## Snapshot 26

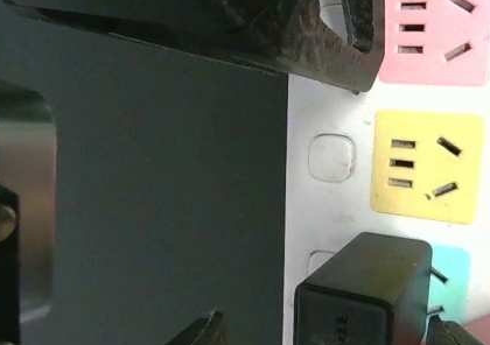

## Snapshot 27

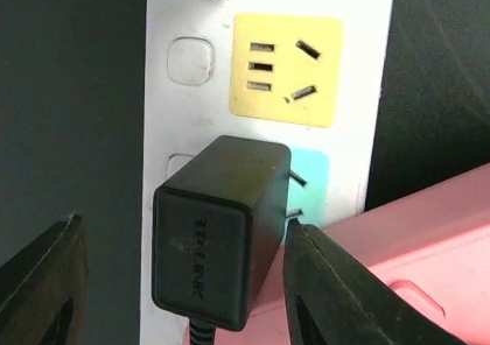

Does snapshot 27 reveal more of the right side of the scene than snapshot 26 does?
yes
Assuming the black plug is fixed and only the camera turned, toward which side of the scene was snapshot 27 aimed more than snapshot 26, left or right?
right
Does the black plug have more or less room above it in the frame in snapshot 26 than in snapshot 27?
more
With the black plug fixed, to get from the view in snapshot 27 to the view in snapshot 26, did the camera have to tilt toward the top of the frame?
yes
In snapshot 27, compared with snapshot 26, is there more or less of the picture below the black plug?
more
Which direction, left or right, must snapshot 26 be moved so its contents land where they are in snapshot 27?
left
